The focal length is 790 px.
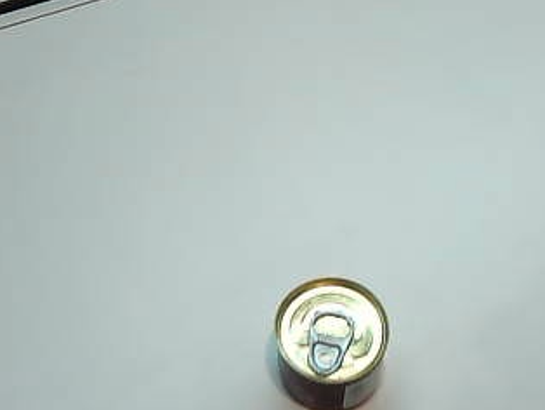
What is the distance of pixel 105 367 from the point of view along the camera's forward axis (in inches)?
15.96

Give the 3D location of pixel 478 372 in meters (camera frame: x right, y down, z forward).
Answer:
(0.103, 0.083, 0.394)

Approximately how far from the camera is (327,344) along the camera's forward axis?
367mm

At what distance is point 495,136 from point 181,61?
0.709ft

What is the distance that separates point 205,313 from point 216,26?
0.757ft

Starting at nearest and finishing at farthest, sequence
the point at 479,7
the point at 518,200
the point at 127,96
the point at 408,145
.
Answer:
1. the point at 518,200
2. the point at 408,145
3. the point at 127,96
4. the point at 479,7

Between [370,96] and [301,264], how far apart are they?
0.138 meters

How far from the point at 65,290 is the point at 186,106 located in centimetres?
14.7

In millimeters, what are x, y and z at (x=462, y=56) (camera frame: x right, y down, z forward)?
(130, -102, 530)

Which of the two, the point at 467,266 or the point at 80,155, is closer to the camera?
the point at 467,266

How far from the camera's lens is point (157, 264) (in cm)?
44.0

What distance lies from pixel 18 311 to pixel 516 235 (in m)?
0.275

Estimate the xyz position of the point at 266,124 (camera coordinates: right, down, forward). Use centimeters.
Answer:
(-0.4, -5.2, 50.1)

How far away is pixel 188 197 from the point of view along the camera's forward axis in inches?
18.44

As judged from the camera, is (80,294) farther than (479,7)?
No

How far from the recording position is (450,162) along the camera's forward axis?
47.5 centimetres

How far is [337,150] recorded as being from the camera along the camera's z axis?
0.485 meters

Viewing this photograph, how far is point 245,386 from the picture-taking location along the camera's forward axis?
0.396 metres

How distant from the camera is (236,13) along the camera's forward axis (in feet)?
1.862

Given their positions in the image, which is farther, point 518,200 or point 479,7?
point 479,7

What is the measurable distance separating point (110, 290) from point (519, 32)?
0.329 meters

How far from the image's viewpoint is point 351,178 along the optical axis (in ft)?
1.546

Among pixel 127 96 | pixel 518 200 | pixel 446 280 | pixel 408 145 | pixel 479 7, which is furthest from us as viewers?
pixel 479 7
